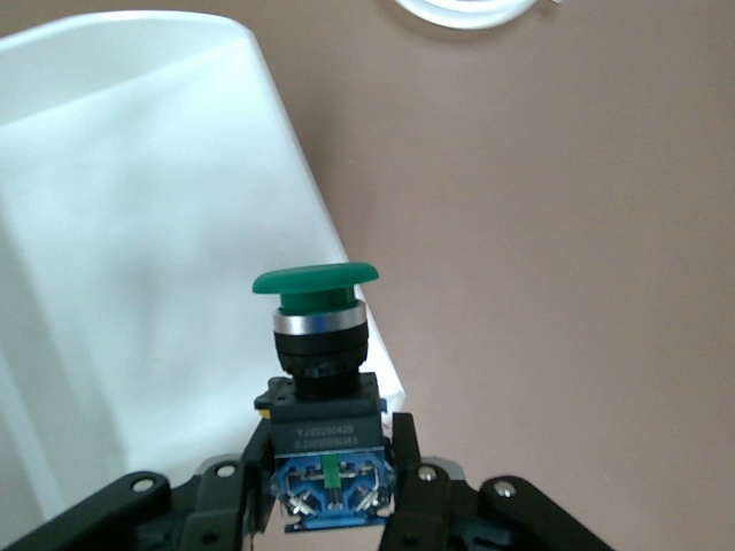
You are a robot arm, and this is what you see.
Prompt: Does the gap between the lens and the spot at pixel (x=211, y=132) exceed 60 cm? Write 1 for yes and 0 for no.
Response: 0

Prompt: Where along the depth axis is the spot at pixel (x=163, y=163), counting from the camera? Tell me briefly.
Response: About 29 cm.

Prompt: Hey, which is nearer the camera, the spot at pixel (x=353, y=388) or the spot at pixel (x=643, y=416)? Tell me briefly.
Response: Should be the spot at pixel (x=353, y=388).

